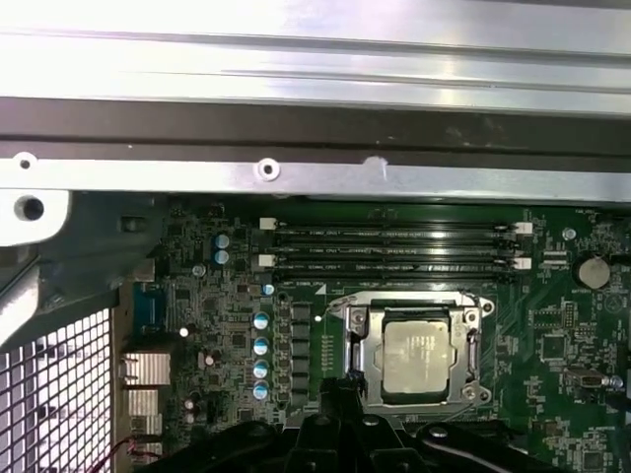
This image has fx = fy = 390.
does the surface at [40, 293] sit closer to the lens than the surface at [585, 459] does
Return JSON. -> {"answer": true}
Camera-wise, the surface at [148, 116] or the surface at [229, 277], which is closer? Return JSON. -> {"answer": "surface at [148, 116]"}
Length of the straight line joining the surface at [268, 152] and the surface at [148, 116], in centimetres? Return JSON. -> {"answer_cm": 2.6}
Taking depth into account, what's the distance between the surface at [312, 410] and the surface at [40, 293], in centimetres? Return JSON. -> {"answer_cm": 17.9}
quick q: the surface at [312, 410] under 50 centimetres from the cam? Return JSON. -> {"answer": true}
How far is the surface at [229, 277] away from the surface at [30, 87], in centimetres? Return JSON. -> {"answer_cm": 17.0}
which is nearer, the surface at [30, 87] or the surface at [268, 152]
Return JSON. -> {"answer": "surface at [268, 152]"}
